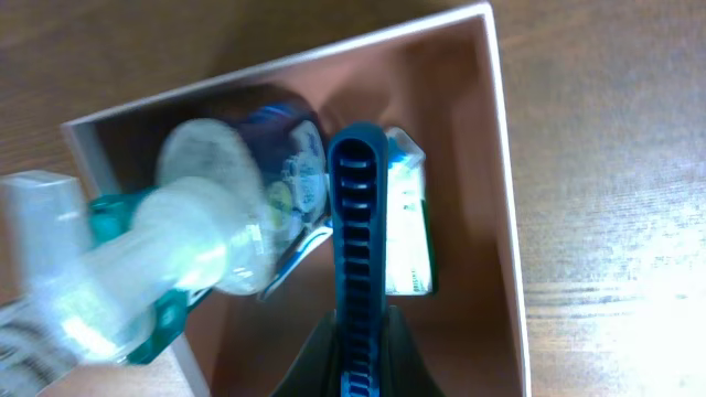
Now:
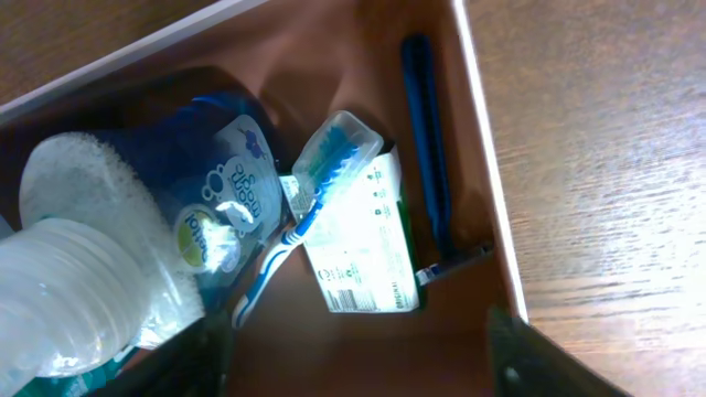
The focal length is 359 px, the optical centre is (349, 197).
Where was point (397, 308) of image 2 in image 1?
[414, 291]
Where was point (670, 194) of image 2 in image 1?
[637, 217]
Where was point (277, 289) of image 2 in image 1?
[305, 272]
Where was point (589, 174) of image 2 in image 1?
[575, 195]
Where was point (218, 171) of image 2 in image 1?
[294, 160]
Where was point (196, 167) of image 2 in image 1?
[280, 154]
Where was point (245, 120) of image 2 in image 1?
[309, 125]
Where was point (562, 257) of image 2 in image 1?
[550, 263]
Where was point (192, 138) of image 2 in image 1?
[276, 133]
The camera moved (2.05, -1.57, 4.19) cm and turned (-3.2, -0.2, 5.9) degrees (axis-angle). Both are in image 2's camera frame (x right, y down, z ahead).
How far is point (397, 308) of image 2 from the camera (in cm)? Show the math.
In image 1: (414, 291)
Lens distortion: small
Corrected for the turn = (414, 291) rotated by (3.2, 0.2, -5.9) degrees = (423, 263)
Parallax in y = 263 − 308 = -45 px
Pixels from centre = 263 − 197 = 66 px
Depth = (focal length × move down − pixels from centre × move ahead) ÷ parallax = (359 × (-1.57) − 66 × 4.19) ÷ (-45) = (-563.63 − 276.54) ÷ (-45) = -840.17 ÷ (-45) = 18.7 cm
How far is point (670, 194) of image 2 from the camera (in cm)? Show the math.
In image 1: (637, 217)
Lens distortion: small
Corrected for the turn = (637, 217) rotated by (3.2, 0.2, -5.9) degrees = (639, 167)
Parallax in x = 639 − 670 = -31 px
Pixels from centre = 639 − 349 = 290 px
Depth = (focal length × move right − pixels from centre × move ahead) ÷ parallax = (359 × 2.05 − 290 × 4.19) ÷ (-31) = (735.95 − 1215.1) ÷ (-31) = -479.15 ÷ (-31) = 15.5 cm
